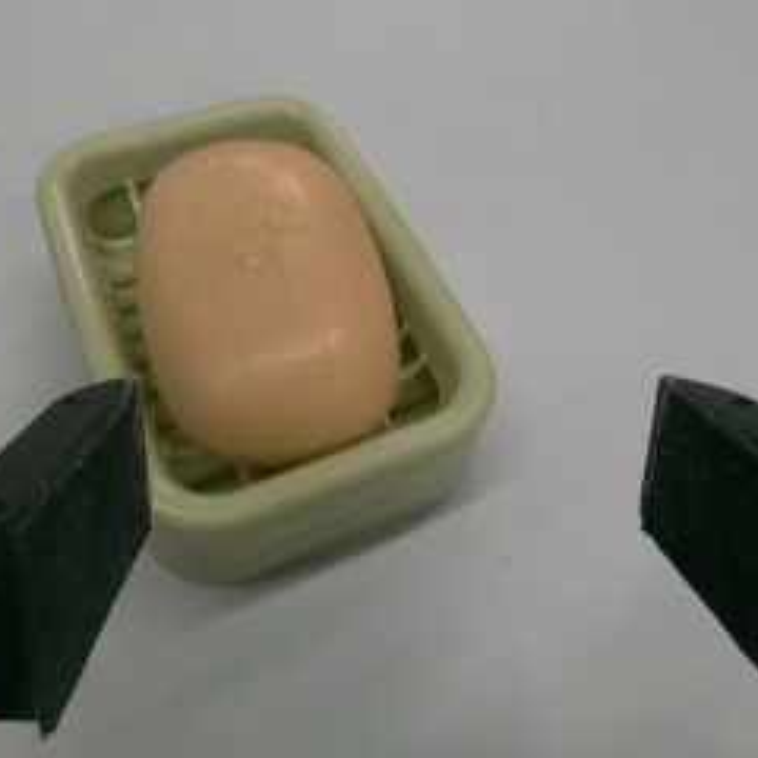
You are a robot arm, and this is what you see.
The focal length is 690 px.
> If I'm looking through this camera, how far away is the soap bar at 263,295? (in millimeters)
Depth: 146 millimeters.
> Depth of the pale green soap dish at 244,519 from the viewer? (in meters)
The camera is 0.134 meters from the pale green soap dish at 244,519.
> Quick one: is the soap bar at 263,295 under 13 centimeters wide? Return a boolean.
true
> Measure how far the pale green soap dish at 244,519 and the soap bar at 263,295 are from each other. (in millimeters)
I'd say 47 millimeters.
